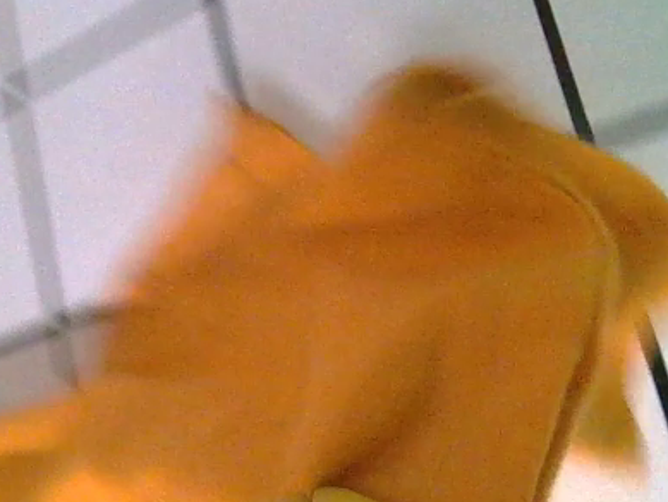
Prompt: Distance of the surface at (21,14) from the lens?
Response: 28.0 cm.

Prompt: checking depth order, the surface at (97,215) or the surface at (356,9) nearer the camera?
Response: The surface at (356,9).

Prompt: Could you check which is nearer to the camera, the surface at (21,35) or the surface at (40,475)?
Response: The surface at (40,475).

Prompt: Which is at a greater distance from the camera, the surface at (79,11) or the surface at (86,466)?
Response: The surface at (79,11).

